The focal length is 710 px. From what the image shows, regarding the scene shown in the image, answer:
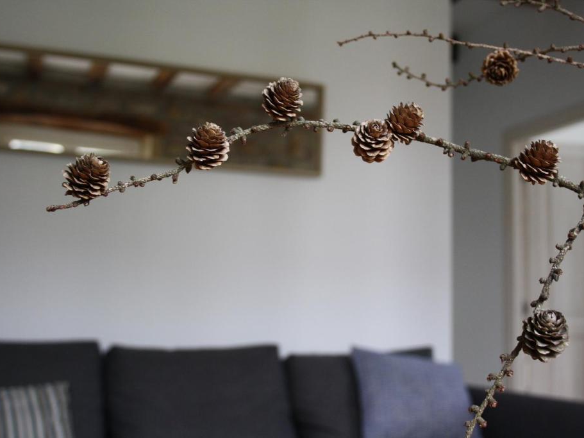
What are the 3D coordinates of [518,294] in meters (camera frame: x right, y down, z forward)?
(1.58, 0.52, 4.95)

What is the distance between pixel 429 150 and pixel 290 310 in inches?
46.5

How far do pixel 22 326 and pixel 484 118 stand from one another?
368cm

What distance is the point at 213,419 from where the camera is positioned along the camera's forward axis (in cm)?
270

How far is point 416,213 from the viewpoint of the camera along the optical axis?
379 centimetres

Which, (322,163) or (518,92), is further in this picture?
(518,92)

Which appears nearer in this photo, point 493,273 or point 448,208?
point 448,208

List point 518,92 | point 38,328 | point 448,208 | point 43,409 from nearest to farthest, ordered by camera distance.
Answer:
point 43,409, point 38,328, point 448,208, point 518,92

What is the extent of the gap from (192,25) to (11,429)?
6.61ft

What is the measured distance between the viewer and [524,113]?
4.88 m

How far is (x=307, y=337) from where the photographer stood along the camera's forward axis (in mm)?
3538

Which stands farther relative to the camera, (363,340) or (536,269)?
(536,269)

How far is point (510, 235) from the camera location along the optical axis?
503 cm

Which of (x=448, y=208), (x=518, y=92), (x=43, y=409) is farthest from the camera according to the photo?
(x=518, y=92)

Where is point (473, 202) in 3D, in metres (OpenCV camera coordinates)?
(1.39, -0.13, 5.44)

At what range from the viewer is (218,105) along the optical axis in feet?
11.3

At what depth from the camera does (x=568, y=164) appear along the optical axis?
5245mm

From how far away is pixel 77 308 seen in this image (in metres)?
3.16

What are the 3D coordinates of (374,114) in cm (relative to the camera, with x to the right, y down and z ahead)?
(44, -56, 381)

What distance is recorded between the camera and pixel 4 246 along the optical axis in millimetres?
3068

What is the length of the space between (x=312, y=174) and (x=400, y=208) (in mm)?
533

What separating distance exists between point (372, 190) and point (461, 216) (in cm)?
210

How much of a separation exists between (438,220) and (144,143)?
1.62m
